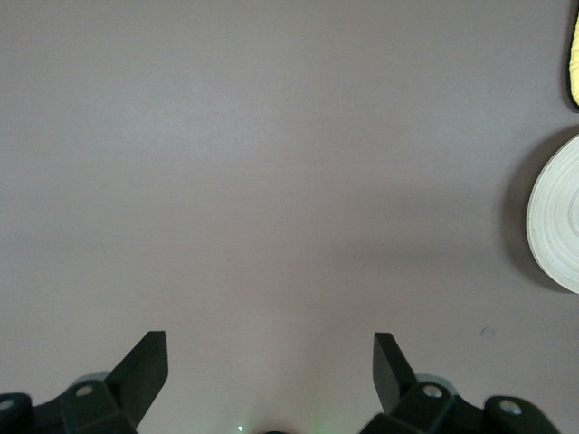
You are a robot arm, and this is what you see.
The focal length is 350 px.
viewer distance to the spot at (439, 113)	593 mm
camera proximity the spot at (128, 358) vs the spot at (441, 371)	The spot at (128, 358)
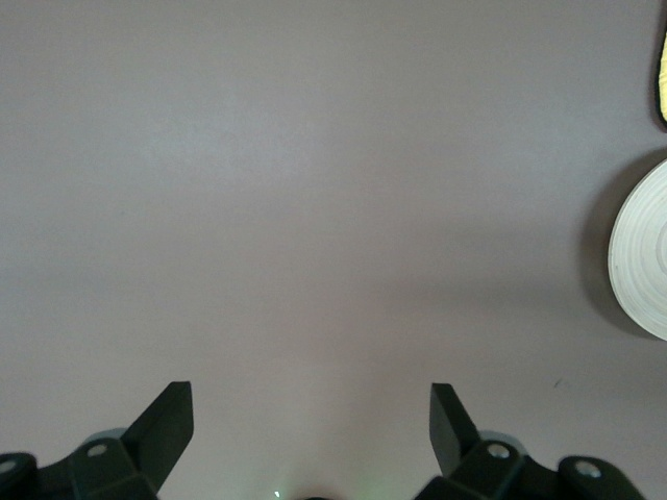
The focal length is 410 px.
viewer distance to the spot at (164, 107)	609 mm
